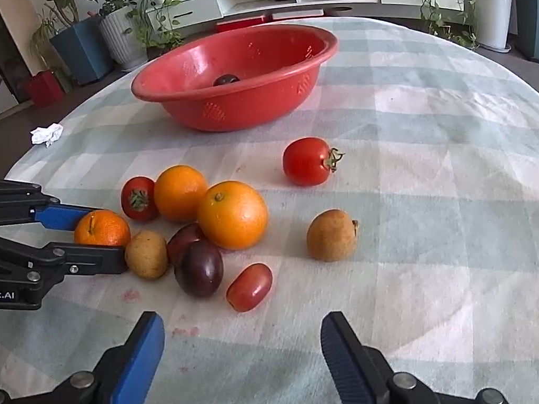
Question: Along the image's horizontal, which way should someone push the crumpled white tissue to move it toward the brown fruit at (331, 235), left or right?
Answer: right

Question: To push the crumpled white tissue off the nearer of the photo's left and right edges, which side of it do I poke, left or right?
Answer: right

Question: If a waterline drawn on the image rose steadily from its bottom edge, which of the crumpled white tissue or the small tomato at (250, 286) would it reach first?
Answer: the small tomato

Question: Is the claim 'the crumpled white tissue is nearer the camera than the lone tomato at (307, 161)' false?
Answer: yes

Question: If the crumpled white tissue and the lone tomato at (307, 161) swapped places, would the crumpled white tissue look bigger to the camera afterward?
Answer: yes

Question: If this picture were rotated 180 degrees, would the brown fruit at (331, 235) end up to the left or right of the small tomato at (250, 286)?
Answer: left

